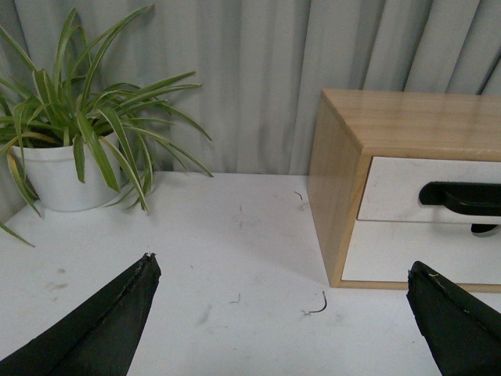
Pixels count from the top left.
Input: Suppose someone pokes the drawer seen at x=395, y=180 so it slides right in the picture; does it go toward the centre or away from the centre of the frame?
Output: away from the centre
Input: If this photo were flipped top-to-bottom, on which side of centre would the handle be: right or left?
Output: right
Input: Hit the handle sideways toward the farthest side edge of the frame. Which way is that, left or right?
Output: left
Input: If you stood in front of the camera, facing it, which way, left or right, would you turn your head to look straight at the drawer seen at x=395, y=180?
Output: left
